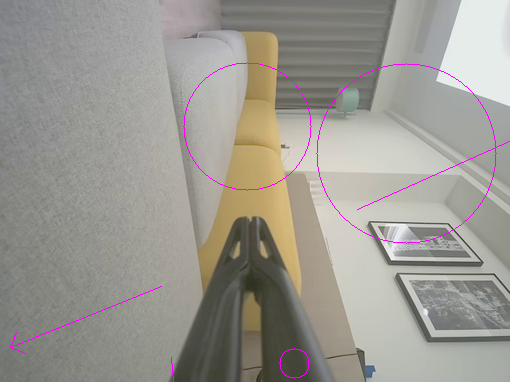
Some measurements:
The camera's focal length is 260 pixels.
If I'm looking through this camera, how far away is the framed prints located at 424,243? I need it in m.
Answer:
1.8
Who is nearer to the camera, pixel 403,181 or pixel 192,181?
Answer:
pixel 192,181
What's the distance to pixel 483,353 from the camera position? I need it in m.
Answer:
1.2
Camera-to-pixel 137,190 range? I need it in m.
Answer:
0.3
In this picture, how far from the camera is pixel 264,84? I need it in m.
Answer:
2.8
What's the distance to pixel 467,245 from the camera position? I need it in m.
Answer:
1.8
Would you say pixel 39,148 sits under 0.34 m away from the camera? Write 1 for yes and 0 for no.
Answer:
1
